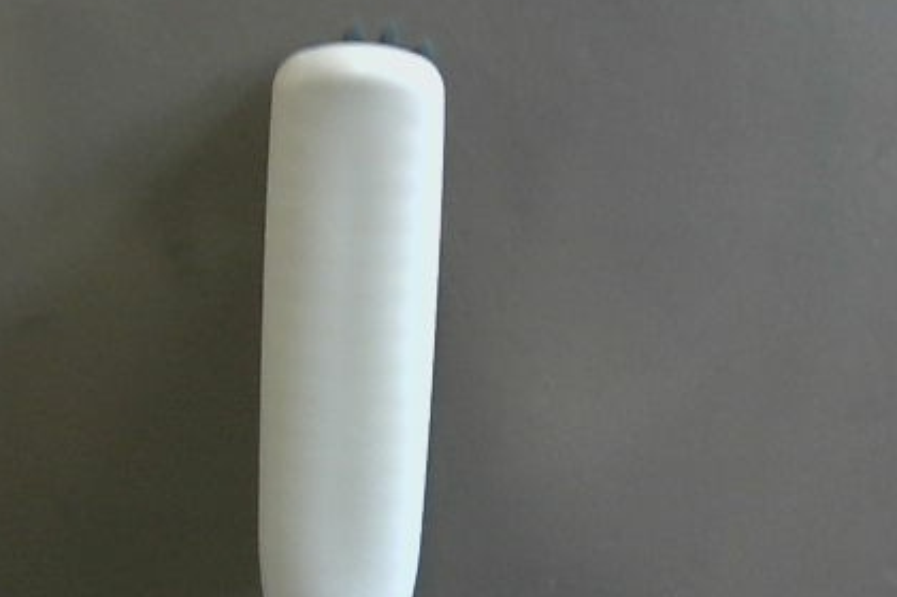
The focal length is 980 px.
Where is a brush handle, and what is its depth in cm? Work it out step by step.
Location: (356, 139)
Edges: (263, 376), (429, 384)
Size in pixels = √((429 - 263)² + (384 - 376)²) = 166 px
Physical size ≈ 4.1 cm
Distance from the camera = focal length · physical size / size in pixels = 980 · 4.1 / 166 = 24.2 cm
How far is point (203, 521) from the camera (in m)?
0.297
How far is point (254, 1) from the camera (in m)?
0.275
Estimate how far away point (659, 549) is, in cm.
28.9
